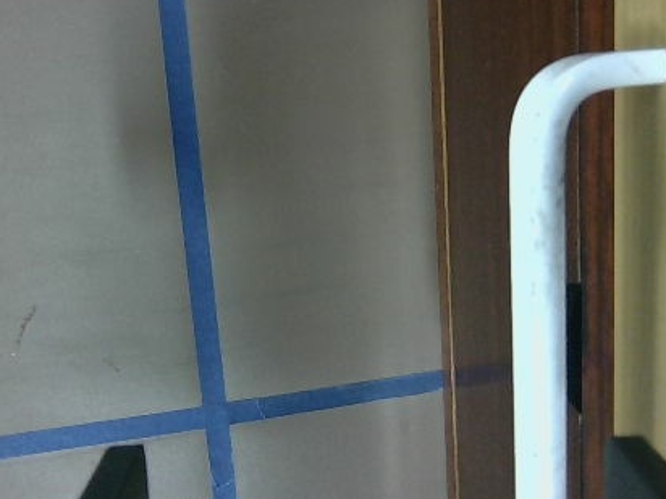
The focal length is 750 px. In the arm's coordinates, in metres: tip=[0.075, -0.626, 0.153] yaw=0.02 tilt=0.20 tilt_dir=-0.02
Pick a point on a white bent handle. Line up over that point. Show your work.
White bent handle: at (545, 105)
Spot straight below the gripper: (268, 282)
Offset right in the image: about 0.038 m
Offset up in the image: about 0.074 m
Image right, in the arm's axes = (cos(yaw), sin(yaw)) = (cos(0.02), sin(0.02)) = (1.000, 0.020)
Image up, in the arm's axes = (-sin(yaw), cos(yaw)) = (-0.020, 1.000)
Move = offset right * image right + offset up * image up = 0.038 * (1.000, 0.020) + 0.074 * (-0.020, 1.000) = (0.037, 0.075) m
Goal = tip + move = (0.075, -0.626) + (0.037, 0.075) = (0.112, -0.551) m
Length of the move = sqrt(0.037^2 + 0.075^2) = 0.084 m
Lined up before moving (within 0.02 m)? 0.084 >= 0.02, so no
